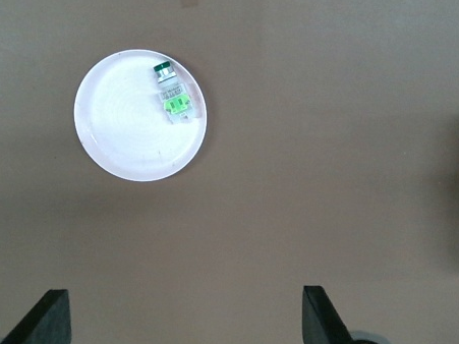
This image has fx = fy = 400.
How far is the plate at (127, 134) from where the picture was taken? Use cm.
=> 56.5
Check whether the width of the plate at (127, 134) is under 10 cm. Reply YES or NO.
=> NO
